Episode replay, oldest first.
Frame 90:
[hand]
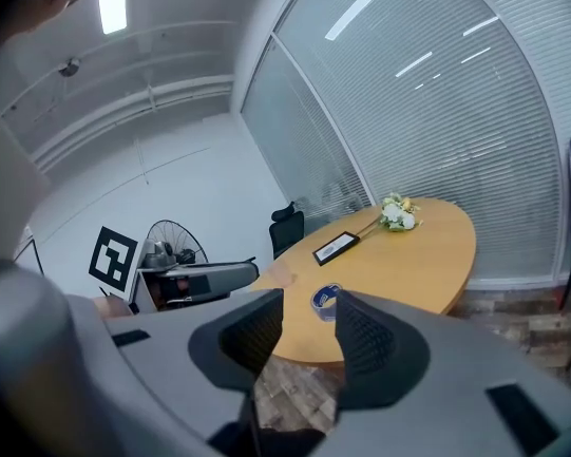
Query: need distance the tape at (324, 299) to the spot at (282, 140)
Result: 57.8 inches.
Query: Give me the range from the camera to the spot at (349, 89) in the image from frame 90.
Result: 26.6 inches.
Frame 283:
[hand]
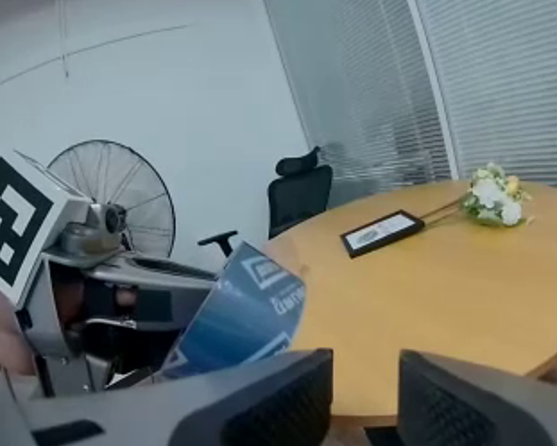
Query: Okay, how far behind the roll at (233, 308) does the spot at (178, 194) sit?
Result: 64.7 inches.
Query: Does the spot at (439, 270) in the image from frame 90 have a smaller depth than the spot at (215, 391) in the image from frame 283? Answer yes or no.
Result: No.
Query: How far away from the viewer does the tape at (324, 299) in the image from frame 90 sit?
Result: 15.4 inches.
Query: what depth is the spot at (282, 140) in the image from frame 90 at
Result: 55.9 inches.
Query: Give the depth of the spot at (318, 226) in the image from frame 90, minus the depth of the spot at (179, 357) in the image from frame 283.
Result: 60.9 inches.
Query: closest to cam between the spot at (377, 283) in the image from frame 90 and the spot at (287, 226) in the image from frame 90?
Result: The spot at (377, 283) in the image from frame 90.
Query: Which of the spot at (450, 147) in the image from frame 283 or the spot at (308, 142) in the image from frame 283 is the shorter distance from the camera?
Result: The spot at (450, 147) in the image from frame 283.
